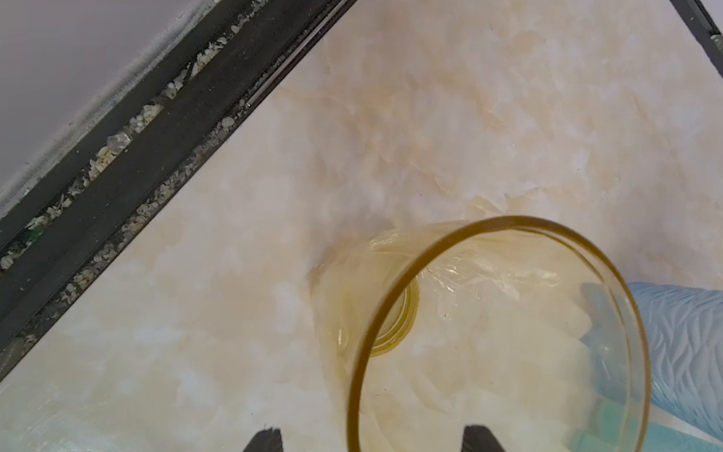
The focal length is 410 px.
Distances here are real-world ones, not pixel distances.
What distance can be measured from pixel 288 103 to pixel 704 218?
31.1cm

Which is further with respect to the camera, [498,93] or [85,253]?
[498,93]

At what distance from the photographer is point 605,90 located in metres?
0.276

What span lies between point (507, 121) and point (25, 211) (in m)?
0.281

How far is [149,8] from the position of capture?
0.215 meters

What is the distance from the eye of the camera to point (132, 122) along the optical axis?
9.22 inches

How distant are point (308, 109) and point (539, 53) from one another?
0.154 m

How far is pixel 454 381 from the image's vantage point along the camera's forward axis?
9.76 inches

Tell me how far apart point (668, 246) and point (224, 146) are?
307 mm

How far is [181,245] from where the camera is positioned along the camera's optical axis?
0.207 m

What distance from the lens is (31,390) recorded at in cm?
19.2

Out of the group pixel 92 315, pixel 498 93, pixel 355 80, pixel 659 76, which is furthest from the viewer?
pixel 659 76

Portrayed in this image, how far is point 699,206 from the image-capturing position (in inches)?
11.83

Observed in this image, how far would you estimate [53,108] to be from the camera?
211 mm

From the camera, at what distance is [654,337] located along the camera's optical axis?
0.230 m

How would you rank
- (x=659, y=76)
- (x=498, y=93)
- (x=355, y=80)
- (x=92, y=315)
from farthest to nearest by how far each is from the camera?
(x=659, y=76) > (x=498, y=93) > (x=355, y=80) > (x=92, y=315)

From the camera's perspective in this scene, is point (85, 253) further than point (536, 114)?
No

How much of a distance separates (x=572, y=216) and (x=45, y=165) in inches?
12.53

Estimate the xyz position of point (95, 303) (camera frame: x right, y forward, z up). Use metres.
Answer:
(-0.125, 0.198, -0.034)

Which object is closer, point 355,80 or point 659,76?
point 355,80

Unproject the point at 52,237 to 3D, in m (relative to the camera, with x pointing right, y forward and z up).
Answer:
(-0.163, 0.222, -0.005)

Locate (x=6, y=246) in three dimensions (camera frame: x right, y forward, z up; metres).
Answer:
(-0.189, 0.223, -0.010)

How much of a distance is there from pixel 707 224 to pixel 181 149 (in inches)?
14.40
